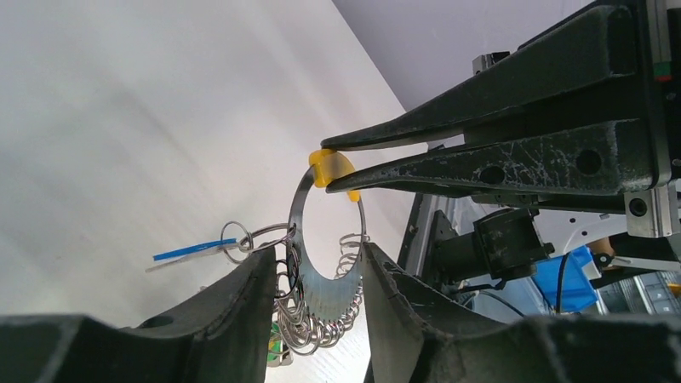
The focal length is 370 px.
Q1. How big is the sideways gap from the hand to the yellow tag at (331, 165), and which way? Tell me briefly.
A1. 0.6 cm right, roughly.

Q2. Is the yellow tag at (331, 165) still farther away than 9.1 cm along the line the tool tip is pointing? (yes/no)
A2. no

